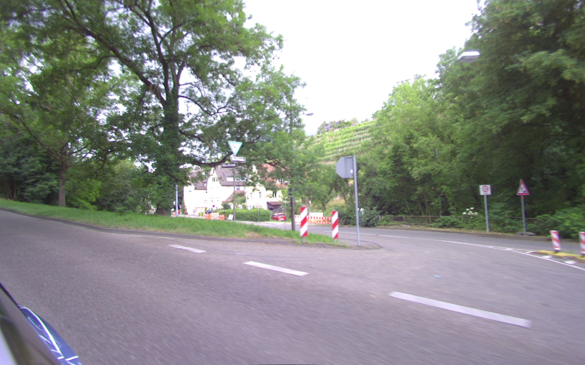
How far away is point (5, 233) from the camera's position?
10.0 meters

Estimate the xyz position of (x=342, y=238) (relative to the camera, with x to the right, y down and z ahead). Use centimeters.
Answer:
(363, 374, 2048)

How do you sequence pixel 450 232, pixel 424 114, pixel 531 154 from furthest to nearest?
1. pixel 424 114
2. pixel 531 154
3. pixel 450 232

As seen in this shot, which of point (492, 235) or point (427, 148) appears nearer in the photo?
point (492, 235)

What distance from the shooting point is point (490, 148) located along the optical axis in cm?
1776

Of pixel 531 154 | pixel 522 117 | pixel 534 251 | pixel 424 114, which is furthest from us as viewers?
pixel 424 114

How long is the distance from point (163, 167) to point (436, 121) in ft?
65.9

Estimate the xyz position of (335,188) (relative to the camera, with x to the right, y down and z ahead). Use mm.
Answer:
(4975, 740, 31769)

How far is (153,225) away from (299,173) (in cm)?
724

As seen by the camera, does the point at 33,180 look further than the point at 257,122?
Yes

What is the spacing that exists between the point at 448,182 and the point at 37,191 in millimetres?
37724

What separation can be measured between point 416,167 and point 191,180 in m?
17.6

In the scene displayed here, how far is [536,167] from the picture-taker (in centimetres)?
1900

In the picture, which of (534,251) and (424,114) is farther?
(424,114)

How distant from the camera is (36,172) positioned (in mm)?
30686

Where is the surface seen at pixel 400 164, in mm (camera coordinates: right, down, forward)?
(10899, -1633, 29364)

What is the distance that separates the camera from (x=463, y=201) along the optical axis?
82.9 feet

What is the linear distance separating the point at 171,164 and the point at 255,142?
437cm

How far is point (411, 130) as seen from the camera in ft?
88.4

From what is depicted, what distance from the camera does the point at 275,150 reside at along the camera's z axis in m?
14.4

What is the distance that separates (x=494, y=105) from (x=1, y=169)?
132ft

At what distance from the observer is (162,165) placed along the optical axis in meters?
14.7

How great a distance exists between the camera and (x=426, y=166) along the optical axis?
25.7 m
